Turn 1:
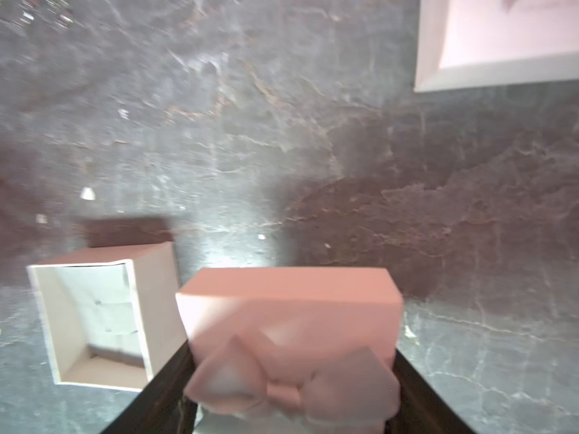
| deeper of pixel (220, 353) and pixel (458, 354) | Pixel (458, 354). |
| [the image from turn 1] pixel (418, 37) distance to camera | 11.5 cm. |
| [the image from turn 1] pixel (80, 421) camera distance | 19.9 cm. |
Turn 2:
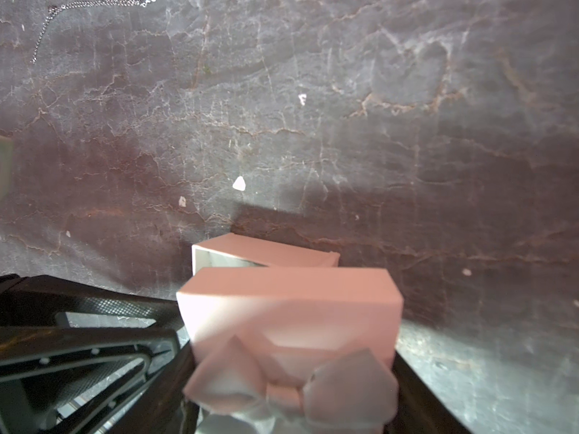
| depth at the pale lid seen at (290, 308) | 7.8 cm. |
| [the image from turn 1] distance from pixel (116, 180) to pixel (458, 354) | 22.5 cm. |
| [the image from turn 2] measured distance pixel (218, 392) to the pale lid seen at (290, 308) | 3.1 cm. |
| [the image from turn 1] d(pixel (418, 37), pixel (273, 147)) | 8.4 cm. |
